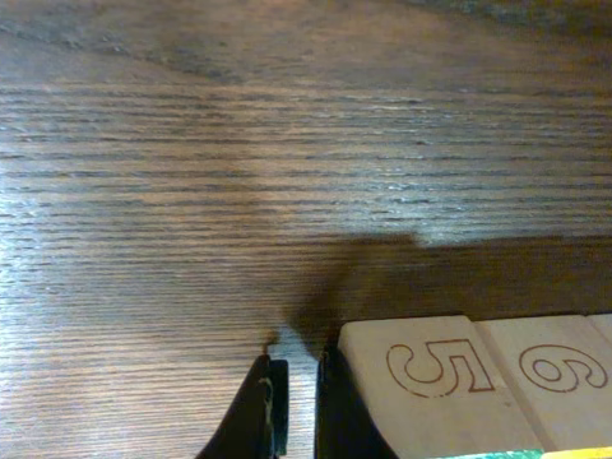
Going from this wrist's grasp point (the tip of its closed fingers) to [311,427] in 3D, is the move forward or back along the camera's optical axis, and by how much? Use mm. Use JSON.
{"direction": "forward", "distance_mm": 23}

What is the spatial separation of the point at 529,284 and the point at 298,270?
0.175 feet

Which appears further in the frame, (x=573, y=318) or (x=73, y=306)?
(x=573, y=318)

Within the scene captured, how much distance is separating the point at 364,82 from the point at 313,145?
0.48 inches

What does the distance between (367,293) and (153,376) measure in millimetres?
53

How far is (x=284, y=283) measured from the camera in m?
0.08

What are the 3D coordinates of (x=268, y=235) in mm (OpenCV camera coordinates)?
(-7, 1, 76)

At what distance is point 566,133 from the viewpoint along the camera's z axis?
2.85 inches

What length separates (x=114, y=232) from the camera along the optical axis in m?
0.07

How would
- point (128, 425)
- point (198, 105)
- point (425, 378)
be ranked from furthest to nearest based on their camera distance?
point (128, 425), point (425, 378), point (198, 105)

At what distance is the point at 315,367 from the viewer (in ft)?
0.33

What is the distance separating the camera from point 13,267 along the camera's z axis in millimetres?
71

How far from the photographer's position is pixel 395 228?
0.260ft

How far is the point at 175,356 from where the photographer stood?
3.61 inches

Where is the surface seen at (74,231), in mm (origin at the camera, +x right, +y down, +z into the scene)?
(-40, 0, 69)

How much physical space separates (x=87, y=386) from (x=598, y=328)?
121 millimetres

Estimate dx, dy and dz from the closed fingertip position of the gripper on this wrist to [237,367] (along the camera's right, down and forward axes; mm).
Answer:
(-11, -1, 2)

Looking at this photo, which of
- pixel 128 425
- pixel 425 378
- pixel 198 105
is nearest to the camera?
pixel 198 105

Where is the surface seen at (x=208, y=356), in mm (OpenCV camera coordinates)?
(-22, 29, 93)

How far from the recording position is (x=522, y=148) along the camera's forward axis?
73 millimetres

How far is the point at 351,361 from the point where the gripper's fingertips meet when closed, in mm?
18

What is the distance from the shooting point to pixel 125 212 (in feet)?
0.22

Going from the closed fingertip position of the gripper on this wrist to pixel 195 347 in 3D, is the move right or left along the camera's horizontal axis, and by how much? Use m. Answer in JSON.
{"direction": "left", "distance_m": 0.019}

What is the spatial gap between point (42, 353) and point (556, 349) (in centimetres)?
11.2

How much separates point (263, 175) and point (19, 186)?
0.126 feet

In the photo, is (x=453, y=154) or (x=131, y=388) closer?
(x=453, y=154)

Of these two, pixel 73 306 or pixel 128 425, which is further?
pixel 128 425
